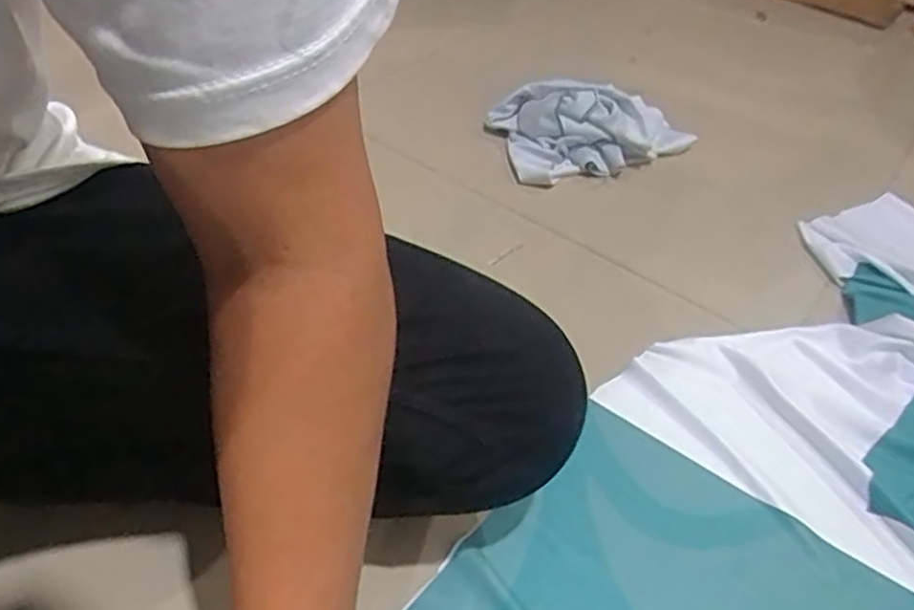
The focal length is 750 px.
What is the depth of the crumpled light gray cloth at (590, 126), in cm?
90.9
